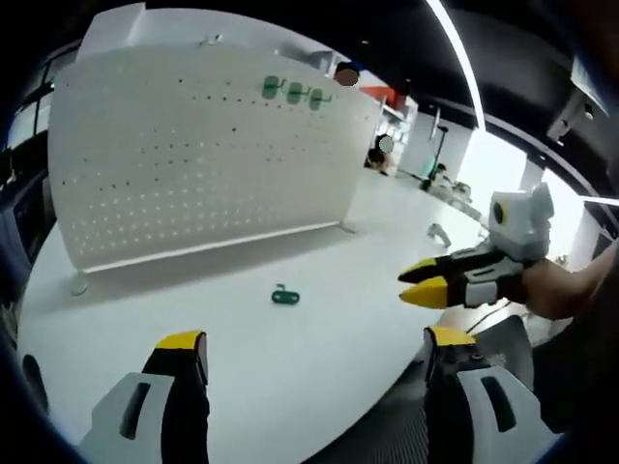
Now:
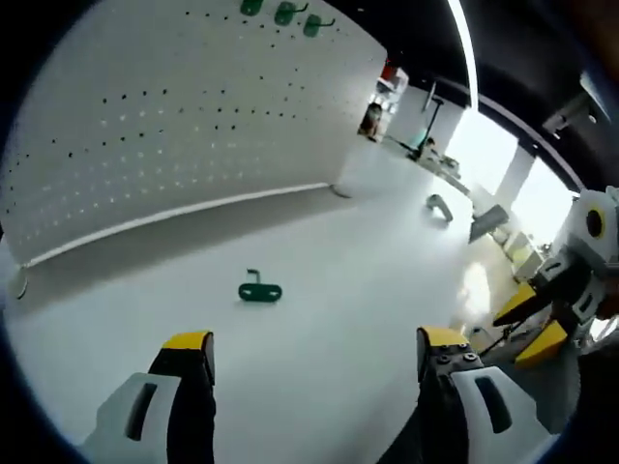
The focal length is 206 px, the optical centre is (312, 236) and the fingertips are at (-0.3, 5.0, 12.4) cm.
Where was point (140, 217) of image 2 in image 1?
[175, 249]
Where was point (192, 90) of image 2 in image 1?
[213, 147]
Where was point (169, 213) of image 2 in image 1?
[201, 247]
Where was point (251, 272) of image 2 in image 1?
[279, 286]
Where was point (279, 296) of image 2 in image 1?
[297, 300]
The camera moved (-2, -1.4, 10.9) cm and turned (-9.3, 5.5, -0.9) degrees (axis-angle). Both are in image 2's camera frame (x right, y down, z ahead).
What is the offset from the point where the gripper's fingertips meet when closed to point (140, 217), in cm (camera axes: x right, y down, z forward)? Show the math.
In image 1: (175, 249)
Lens distortion: too large to triangulate
Estimated depth ≈ 21.4 cm
Right of the camera ≈ -24.2 cm
Down from the camera ≈ -2.6 cm
From the fingertips = (right, down, depth) − fingertips = (-24.2, -2.6, 21.4) − (-0.3, 5.0, 12.4) = (-23.9, -7.6, 9.0) cm
Between the fingers? no
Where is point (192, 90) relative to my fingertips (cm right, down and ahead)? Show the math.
In image 1: (213, 147)
Lens distortion: too large to triangulate
Estimated depth ≈ 16.5 cm
Right of the camera ≈ -14.1 cm
Down from the camera ≈ -17.2 cm
From the fingertips = (right, down, depth) − fingertips = (-14.1, -17.2, 16.5) − (-0.3, 5.0, 12.4) = (-13.8, -22.2, 4.1) cm
Between the fingers? no
